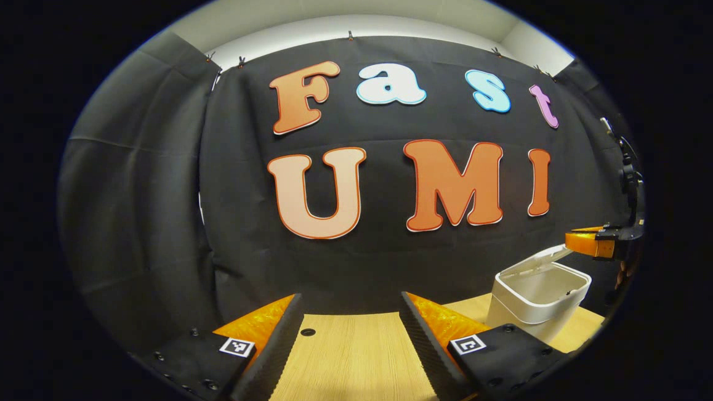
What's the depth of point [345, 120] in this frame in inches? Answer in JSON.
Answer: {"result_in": 22.5}
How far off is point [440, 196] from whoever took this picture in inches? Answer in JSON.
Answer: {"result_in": 21.5}
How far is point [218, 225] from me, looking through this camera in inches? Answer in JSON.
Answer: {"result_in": 20.6}
